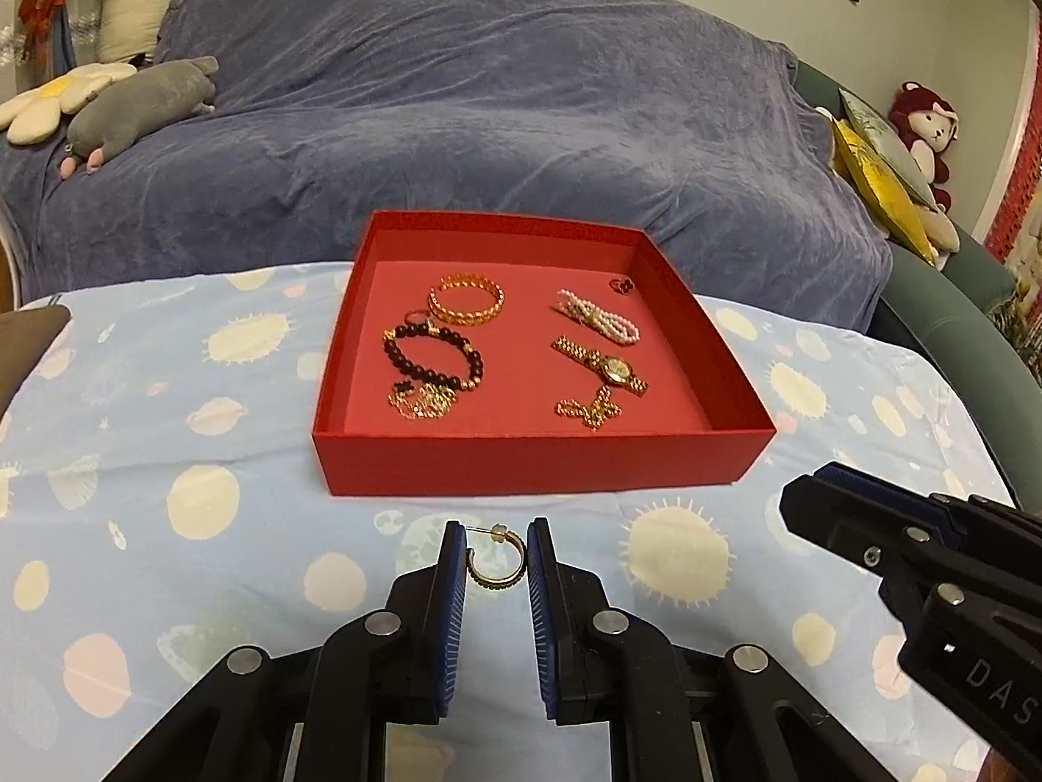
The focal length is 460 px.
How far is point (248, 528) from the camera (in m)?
0.198
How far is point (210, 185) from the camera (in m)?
0.610
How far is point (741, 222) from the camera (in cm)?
75.9
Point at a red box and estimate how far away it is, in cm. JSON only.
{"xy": [373, 449], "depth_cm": 19.4}
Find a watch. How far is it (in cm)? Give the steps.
Position in the image: (614, 369)
Edge pixels: (551, 346), (646, 383)
Apparent size = √((646 - 551)² + (383 - 346)²) = 102 px
Actual size ≈ 7.2 cm
Distance = focal length × actual size / apparent size = 460 × 7.2 / 102 = 32.5 cm
